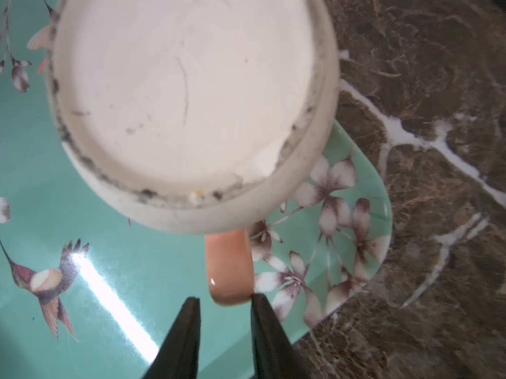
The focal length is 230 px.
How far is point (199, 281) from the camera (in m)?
0.145
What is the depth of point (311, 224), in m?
0.141
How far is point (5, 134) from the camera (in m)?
0.161
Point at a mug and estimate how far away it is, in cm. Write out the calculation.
Pixel: (192, 73)
Edges: (61, 139), (326, 139)
Apparent span = 326 - 61 = 265 px
Real span: about 6.4 cm
Distance from the camera = focal length * real span / apparent span = 230 * 6.4 / 265 = 5.6 cm
